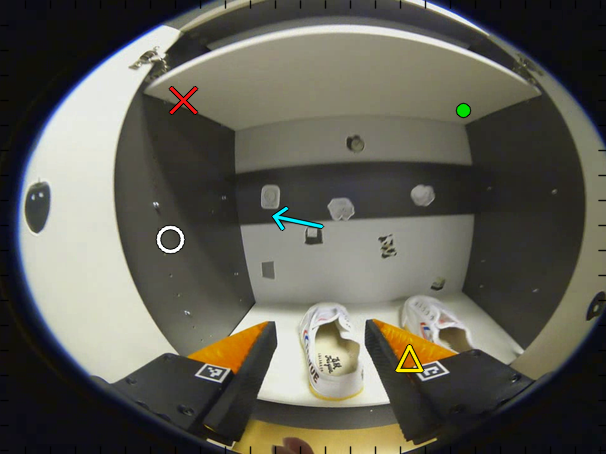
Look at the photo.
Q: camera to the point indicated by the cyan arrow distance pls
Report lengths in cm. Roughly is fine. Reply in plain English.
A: Looks like 38 cm.
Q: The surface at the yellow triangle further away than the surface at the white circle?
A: No.
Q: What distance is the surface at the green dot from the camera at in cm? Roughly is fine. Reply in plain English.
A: It's about 21 cm away.
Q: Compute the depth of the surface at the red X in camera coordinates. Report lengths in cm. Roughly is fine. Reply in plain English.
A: The camera is 19 cm from the surface at the red X.
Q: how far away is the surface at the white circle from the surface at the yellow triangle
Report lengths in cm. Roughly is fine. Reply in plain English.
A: Around 26 cm.
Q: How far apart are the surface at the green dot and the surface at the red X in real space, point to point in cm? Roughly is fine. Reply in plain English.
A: Straight line: 45 cm.
